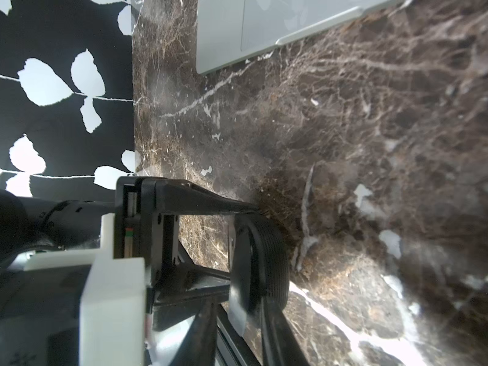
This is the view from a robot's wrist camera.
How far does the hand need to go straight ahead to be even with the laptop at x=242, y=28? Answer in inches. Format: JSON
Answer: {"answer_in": 5.8}
